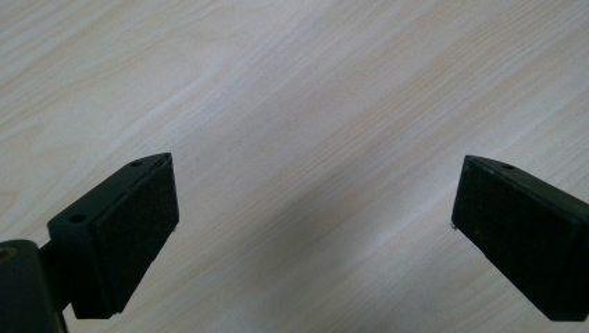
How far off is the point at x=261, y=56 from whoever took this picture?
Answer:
0.157 metres.
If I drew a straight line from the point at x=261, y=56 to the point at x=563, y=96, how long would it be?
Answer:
0.153 metres.
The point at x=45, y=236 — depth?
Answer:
0.152 metres.
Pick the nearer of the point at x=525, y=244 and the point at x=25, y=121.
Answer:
The point at x=525, y=244.
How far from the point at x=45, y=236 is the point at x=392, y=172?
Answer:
0.178 metres.
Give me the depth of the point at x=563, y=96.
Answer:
0.150 metres.
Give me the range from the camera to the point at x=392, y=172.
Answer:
0.149 metres.
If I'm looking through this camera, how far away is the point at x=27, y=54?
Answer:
0.161 metres.
